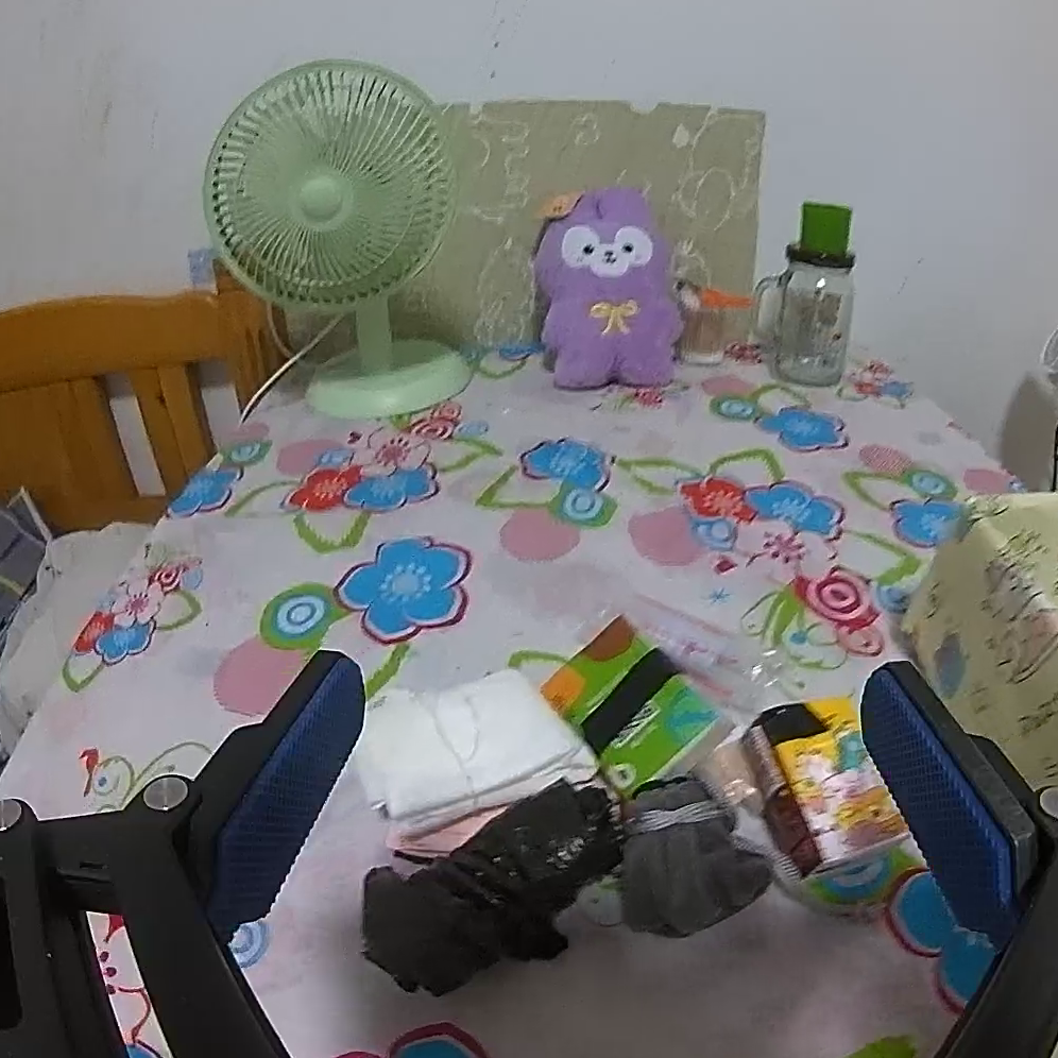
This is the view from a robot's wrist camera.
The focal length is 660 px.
In a mirrored copy of this image, which would be further right, the purple plush toy or the desk fan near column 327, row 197? the desk fan
Which way would a fan aimed from the purple plush toy at the desk fan push the air, right or left as seen by the camera? left
Would the grey cloth near column 687, row 873 take up more room on the table than the purple plush toy? no
If a robot planned a grasp for the grey cloth near column 687, row 873 assuming it was the size of the purple plush toy, would it underestimate or overestimate the object's width? overestimate
